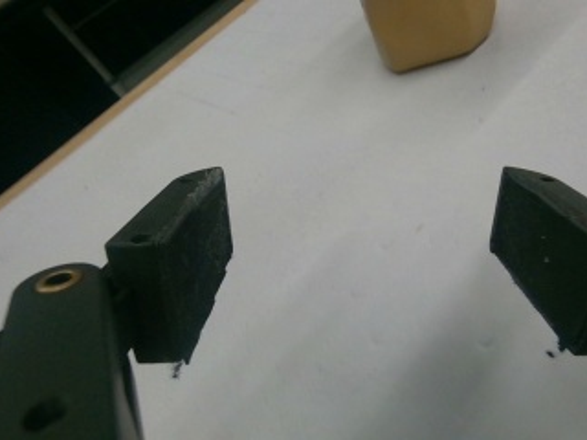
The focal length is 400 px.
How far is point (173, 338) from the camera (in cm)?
7.7
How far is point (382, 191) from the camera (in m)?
0.182
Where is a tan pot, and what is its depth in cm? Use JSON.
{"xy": [428, 32], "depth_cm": 20.9}
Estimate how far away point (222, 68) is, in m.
0.346
